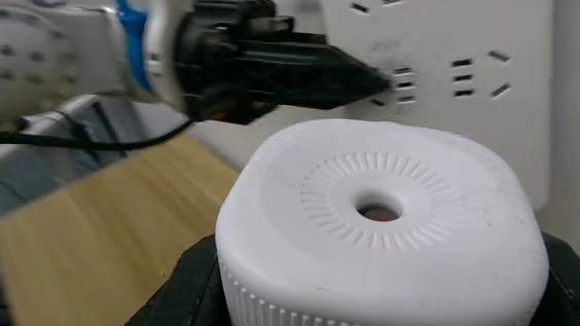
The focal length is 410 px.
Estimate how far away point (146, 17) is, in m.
0.203
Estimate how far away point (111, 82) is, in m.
0.223
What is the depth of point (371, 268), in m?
0.060
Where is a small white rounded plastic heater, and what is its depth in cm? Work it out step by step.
Position in the image: (385, 264)
Opposite edges: (221, 273), (544, 288)
Size in pixels = √((544 − 221)² + (288 − 273)²) = 323 px
True size ≈ 5.0 cm
Distance = focal length × true size / size in pixels = 410 × 5.0 / 323 = 6.3 cm
